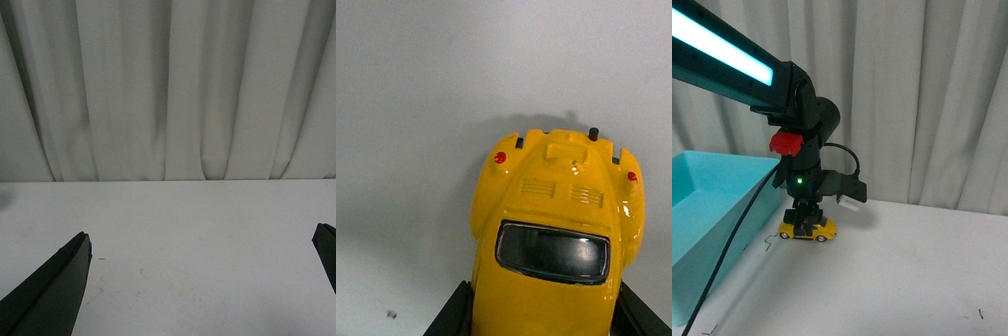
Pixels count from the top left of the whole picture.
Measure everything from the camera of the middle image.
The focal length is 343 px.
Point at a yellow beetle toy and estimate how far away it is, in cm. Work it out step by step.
Location: (559, 197)
Edge pixels: (474, 258), (621, 278)
Span in the image = sqrt((621 - 474)**2 + (278 - 258)**2) = 148 px
Real span ~ 3.4 cm
Distance from the camera = focal length * real span / span in the image = 343 * 3.4 / 148 = 7.9 cm
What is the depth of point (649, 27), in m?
0.085
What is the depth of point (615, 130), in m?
0.097
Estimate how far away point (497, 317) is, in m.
0.079
